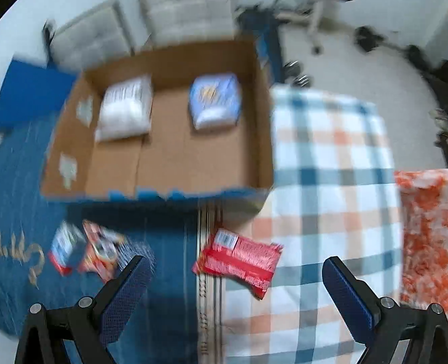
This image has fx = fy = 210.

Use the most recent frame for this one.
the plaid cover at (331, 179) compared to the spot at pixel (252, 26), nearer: The plaid cover at (331, 179)
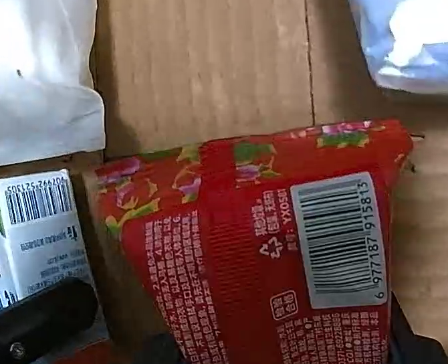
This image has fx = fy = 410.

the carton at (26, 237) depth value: 130 mm
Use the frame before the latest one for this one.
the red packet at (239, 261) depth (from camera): 271 mm
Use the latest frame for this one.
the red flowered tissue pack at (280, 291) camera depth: 85 mm
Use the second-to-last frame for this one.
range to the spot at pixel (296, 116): 350 mm
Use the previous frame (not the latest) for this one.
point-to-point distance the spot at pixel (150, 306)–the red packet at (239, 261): 168 mm
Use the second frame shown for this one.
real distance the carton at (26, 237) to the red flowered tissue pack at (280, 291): 93 mm
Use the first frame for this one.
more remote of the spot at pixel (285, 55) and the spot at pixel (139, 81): The spot at pixel (285, 55)
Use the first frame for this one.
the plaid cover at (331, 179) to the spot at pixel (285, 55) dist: 1498 mm
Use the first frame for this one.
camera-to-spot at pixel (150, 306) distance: 278 mm
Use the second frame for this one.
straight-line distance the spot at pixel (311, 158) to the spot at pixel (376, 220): 21 mm
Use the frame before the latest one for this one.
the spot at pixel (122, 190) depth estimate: 335 mm
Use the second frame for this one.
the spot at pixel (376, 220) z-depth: 80 mm
